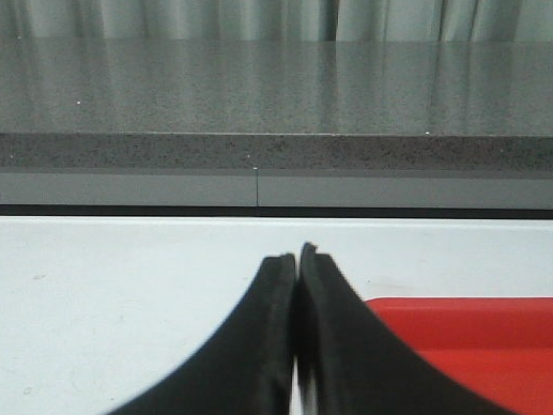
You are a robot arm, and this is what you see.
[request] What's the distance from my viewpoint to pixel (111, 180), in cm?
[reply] 57.3 cm
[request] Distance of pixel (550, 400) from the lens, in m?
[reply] 0.340 m
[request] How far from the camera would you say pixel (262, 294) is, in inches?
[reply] 4.1 in
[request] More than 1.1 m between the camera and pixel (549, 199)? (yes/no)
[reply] no
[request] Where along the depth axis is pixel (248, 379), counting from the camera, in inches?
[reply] 2.9 in
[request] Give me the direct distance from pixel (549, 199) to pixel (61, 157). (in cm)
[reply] 51.8 cm
